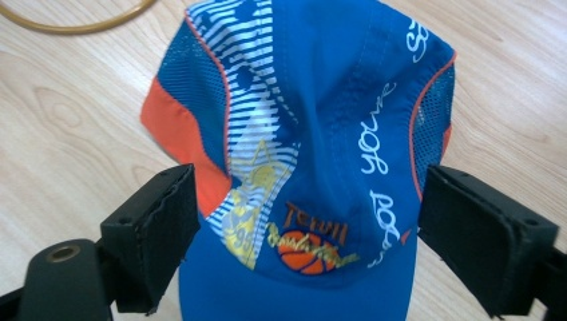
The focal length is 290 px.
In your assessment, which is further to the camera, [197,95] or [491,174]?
[491,174]

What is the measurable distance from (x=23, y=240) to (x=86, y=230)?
39 millimetres

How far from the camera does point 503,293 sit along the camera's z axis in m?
0.06

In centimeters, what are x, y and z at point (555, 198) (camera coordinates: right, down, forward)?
(20.6, 2.8, 21.7)

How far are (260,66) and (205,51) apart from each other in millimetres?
34

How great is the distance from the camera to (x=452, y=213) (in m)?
0.08

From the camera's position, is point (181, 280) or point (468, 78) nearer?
point (181, 280)

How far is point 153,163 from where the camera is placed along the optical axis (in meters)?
0.20

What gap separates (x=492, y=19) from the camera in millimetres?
255

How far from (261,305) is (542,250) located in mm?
149

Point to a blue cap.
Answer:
[314,134]

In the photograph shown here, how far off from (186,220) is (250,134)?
6.8 centimetres

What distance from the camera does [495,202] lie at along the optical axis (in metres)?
0.07

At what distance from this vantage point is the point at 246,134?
0.15 metres

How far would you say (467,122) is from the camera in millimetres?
229

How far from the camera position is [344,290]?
0.18 m

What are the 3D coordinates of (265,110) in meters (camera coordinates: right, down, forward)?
(-0.008, -0.025, 0.141)

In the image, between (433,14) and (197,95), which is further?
(433,14)
